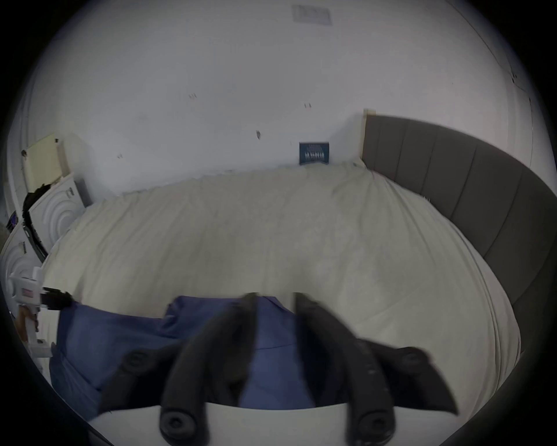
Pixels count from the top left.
Say how much deeper pixel <371, 107> sits than pixel <378, 270>. Measure in millimeters. Reply in plain English. by 463 millimetres
Which is closest to the camera between pixel <408, 130> and pixel <265, 104>? Reply in plain English. That would be pixel <408, 130>.
Depth check: which is nearer the camera, pixel <396, 202> or pixel <174, 334>? Reply in plain English. Pretty sure it's pixel <174, 334>.
